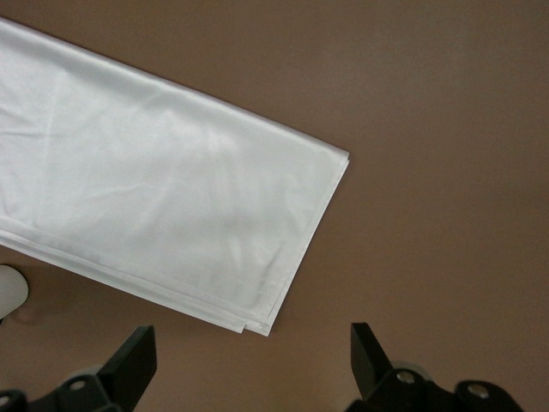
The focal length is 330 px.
what depth is the surface at (493, 397) at
[A] 9 centimeters
[B] 3 centimeters
[C] 18 centimeters
[D] 5 centimeters

[A]

what depth is the surface at (148, 344) at
[A] 14 centimeters
[B] 10 centimeters
[C] 20 centimeters
[D] 7 centimeters

[A]

what depth is the surface at (147, 342) at
[A] 30 centimeters
[B] 14 centimeters
[C] 140 centimeters
[D] 65 centimeters

[B]

what depth is the surface at (422, 399) at
[A] 10 centimeters
[B] 5 centimeters
[C] 1 centimeter
[D] 2 centimeters

[A]

what depth is the surface at (426, 385) at
[A] 17 centimeters
[B] 28 centimeters
[C] 46 centimeters
[D] 10 centimeters

[D]

